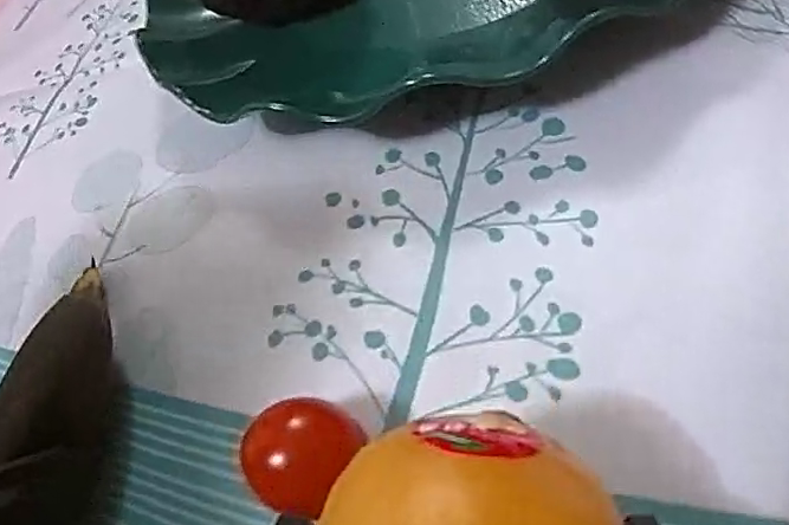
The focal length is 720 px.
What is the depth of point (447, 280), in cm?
17.5
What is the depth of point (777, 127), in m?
0.166
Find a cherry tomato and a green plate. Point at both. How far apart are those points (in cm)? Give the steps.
Cherry tomato: pixel (295, 449), depth ≈ 14.1 cm
Green plate: pixel (446, 6), depth ≈ 21.7 cm
Difference in the image plane ≈ 13.4 cm
Depth difference = 21.7 - 14.1 = 7.6 cm
Total distance = √(difference in the image plane² + depth difference²) = √(13.4² + 7.6²) = 15.4 cm
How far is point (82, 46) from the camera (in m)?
0.303
